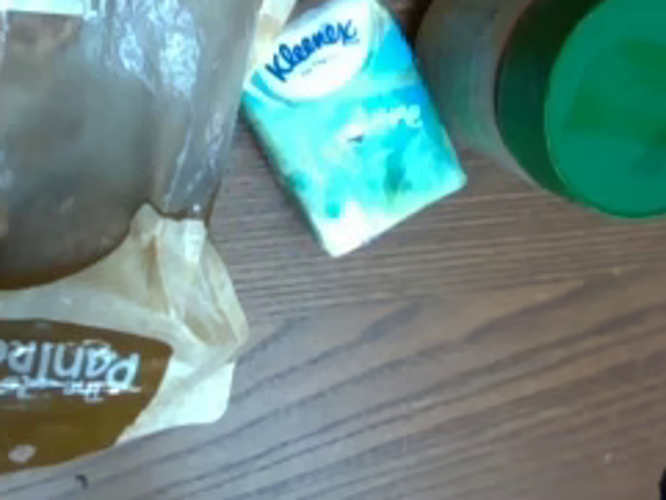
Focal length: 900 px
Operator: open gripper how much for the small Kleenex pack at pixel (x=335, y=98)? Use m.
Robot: 0.052 m
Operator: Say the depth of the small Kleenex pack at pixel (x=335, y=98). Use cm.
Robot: 27.5 cm
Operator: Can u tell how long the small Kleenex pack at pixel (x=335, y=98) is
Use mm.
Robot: 73 mm
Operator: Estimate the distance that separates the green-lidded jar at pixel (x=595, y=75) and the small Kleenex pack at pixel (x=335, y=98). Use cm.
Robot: 7.6 cm
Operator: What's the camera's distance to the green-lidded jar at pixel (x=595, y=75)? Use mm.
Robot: 230 mm
